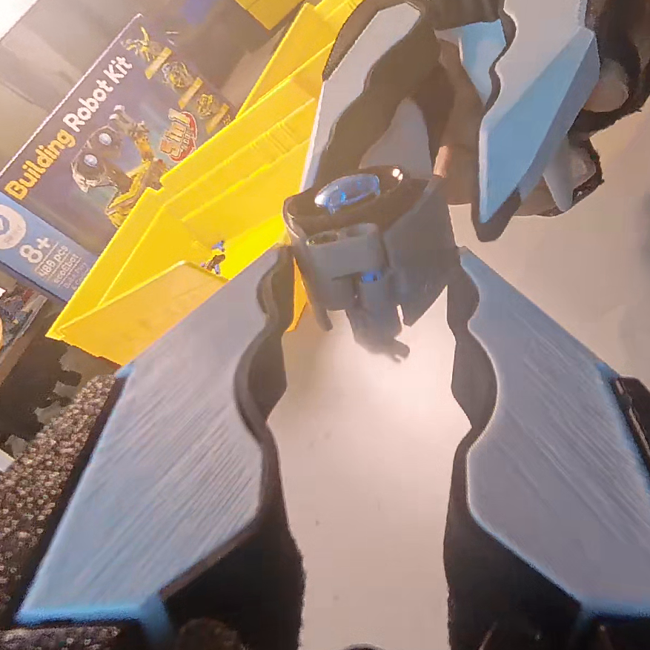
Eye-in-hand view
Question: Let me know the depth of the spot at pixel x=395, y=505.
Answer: 287 mm.

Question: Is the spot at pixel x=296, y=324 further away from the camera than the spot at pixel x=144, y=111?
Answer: No.

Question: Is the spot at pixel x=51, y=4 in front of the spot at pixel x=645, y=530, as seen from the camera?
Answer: No.

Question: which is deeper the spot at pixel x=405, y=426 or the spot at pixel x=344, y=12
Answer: The spot at pixel x=344, y=12.

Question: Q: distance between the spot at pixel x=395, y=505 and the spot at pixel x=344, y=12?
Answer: 584 mm.

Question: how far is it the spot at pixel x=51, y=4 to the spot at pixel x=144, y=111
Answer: 153 mm.

